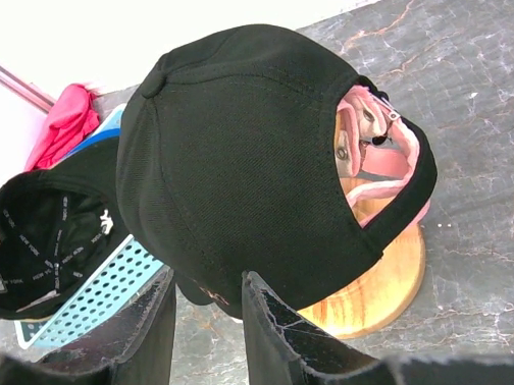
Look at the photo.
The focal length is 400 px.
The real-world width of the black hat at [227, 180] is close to 16 centimeters.
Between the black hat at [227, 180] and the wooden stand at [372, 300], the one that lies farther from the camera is the wooden stand.
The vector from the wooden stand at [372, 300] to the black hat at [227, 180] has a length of 21 centimeters.
